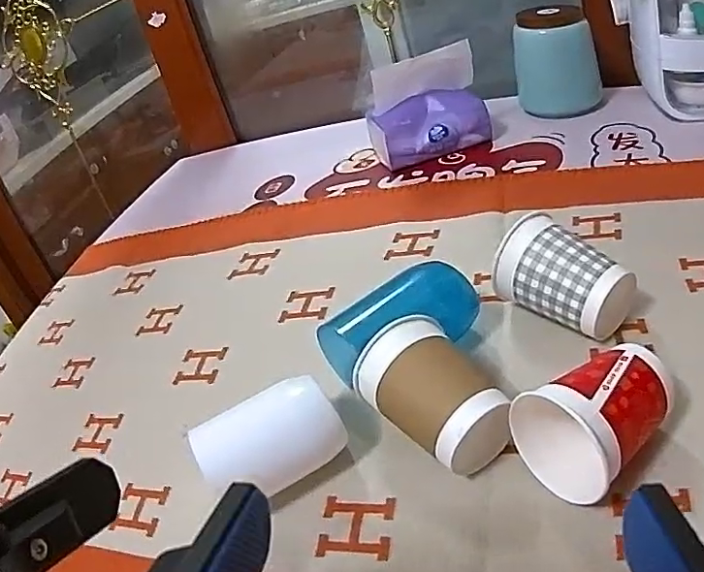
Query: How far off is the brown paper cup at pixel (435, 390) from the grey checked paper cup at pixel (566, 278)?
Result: Approximately 4.9 in.
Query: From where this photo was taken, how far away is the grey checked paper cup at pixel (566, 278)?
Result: Approximately 14.9 in.
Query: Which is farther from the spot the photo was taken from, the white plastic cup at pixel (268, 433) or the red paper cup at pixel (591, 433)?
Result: The white plastic cup.
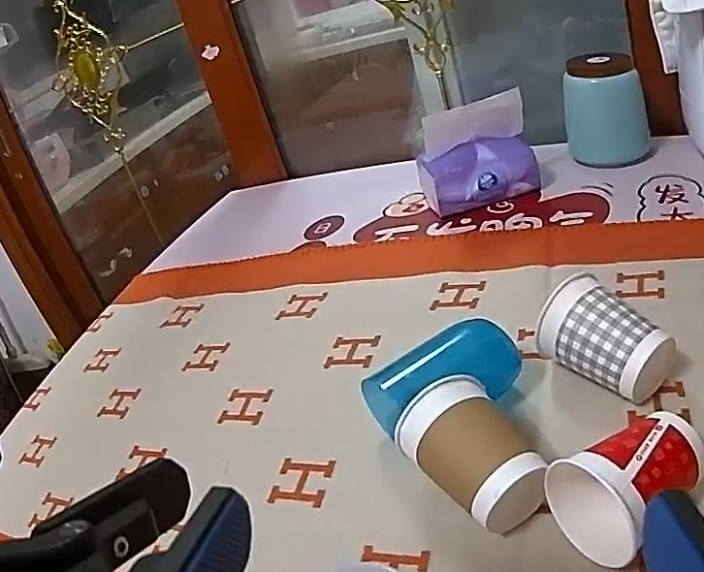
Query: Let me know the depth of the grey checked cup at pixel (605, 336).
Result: Approximately 14.8 in.
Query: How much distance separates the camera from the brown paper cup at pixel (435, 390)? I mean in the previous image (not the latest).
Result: Approximately 12.9 in.
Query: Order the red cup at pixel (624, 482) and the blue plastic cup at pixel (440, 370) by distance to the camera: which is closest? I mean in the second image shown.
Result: The red cup.
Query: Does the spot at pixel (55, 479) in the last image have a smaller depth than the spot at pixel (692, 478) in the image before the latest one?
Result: Nope.
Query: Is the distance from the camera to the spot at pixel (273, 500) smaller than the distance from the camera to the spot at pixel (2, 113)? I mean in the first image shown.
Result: Yep.
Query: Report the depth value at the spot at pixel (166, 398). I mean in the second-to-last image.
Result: Approximately 19.4 in.
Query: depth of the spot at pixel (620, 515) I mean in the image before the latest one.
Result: Approximately 11.2 in.
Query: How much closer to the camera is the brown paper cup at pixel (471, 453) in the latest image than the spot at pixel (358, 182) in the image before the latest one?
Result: 15.3 in.
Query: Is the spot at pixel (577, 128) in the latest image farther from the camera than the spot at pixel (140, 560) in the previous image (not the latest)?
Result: Yep.
